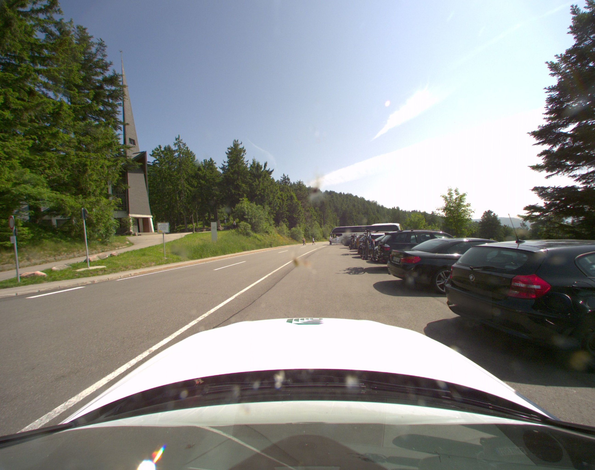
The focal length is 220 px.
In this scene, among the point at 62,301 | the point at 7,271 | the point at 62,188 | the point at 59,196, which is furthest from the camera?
the point at 62,188

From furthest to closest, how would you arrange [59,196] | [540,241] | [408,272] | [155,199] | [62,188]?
[155,199], [62,188], [59,196], [408,272], [540,241]

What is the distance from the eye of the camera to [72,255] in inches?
638

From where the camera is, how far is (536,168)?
35.0ft

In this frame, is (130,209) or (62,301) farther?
(130,209)

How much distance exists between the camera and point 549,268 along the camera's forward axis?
360 cm

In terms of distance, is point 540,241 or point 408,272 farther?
point 408,272

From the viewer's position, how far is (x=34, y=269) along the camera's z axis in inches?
485

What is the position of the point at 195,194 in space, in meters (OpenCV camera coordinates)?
(-24.93, -9.03, 52.36)

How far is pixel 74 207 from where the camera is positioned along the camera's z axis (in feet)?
50.1

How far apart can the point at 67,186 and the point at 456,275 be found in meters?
25.7

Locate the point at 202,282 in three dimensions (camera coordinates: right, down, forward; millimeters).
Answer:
(-3572, 1721, 7980)

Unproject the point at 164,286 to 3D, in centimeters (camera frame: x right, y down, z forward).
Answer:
(-466, 176, 755)

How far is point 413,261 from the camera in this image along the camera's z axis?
5.84m

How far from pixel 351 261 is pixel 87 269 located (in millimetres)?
13953

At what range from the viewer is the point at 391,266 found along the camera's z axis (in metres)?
6.40

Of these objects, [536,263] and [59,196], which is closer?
[536,263]

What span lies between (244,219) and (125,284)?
112ft

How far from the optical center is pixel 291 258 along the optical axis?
51.0 feet

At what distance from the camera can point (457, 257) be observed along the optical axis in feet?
12.2

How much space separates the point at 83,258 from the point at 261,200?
3626 cm

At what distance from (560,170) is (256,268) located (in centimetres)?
1409

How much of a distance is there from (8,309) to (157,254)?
496 inches
